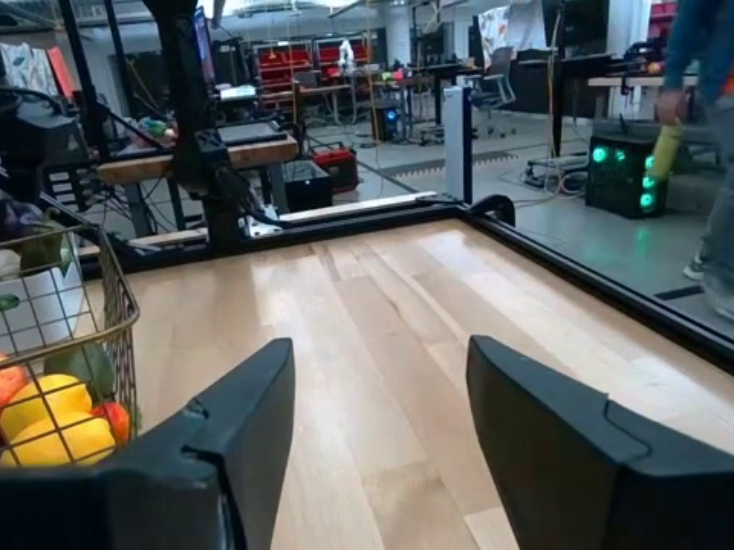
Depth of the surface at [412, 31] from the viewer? approx. 448.3 centimeters
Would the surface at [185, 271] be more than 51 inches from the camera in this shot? nope
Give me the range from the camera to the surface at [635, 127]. approx. 329.9 centimeters
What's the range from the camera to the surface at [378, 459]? approx. 32.1 centimeters
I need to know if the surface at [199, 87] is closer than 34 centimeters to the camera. nope
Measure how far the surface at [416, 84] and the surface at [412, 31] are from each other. approx. 45.5 centimeters
